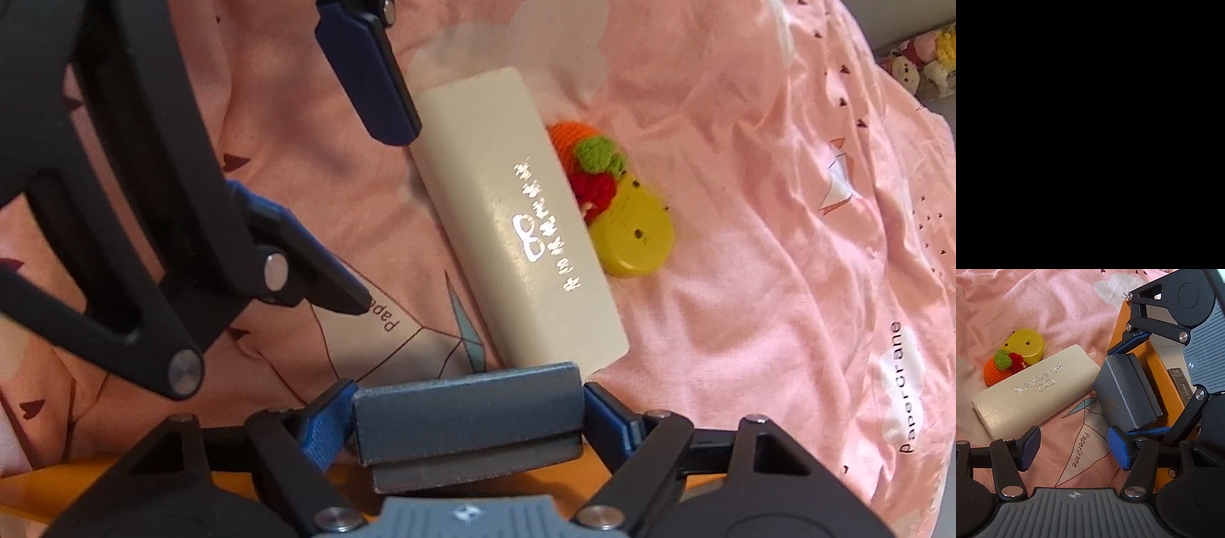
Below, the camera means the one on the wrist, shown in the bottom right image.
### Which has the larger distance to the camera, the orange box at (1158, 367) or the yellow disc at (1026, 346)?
The yellow disc is the more distant one.

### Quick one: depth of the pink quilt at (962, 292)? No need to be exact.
Looks like 28 cm.

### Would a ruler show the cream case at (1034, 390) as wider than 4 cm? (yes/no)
yes

